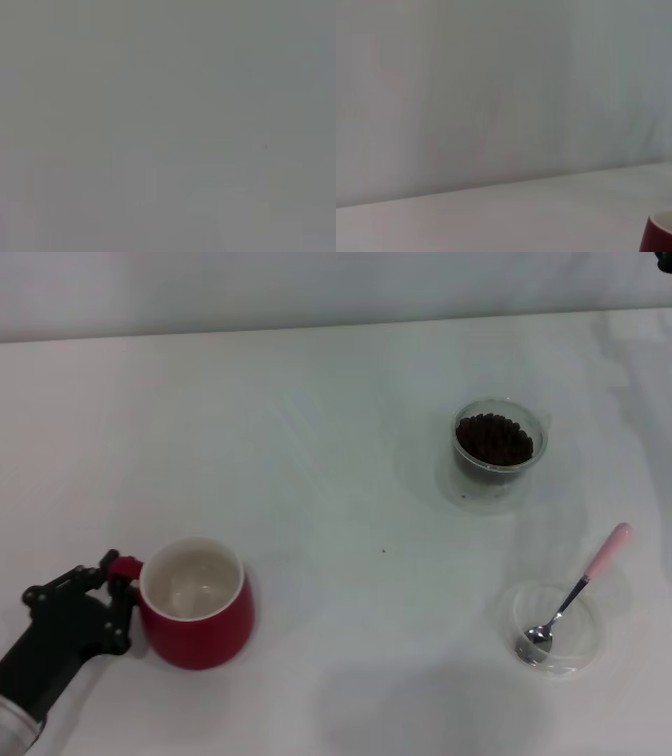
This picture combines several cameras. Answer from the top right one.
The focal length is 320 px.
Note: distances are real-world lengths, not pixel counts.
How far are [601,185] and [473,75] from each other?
0.30 meters

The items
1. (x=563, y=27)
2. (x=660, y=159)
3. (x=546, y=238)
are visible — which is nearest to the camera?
(x=546, y=238)

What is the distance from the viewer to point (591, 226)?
427mm

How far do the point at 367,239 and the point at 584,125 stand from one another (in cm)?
42.4

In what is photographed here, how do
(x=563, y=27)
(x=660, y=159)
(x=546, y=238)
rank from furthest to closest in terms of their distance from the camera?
(x=660, y=159), (x=563, y=27), (x=546, y=238)

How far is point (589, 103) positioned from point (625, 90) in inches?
3.77

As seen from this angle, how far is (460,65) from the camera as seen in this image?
491 millimetres

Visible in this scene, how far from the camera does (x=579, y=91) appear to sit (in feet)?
1.97

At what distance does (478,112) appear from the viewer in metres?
0.53

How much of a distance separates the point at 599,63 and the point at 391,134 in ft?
1.30

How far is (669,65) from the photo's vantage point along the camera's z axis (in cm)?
70.5

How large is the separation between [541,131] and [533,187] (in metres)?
0.10

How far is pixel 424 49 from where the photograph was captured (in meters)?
0.46

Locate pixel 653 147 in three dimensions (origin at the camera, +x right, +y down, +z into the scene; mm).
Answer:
(349, 45, 738)

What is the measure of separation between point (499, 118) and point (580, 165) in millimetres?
217

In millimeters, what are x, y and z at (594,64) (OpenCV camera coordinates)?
(176, -117, 603)

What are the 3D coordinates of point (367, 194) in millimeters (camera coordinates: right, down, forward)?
(-200, 100, 484)

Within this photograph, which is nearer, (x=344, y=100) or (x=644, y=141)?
(x=344, y=100)

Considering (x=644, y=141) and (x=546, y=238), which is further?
(x=644, y=141)

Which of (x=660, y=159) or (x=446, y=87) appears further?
(x=660, y=159)

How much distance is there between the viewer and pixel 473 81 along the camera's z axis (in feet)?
1.66

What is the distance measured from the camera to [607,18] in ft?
1.93

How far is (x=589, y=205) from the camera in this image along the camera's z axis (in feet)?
1.62
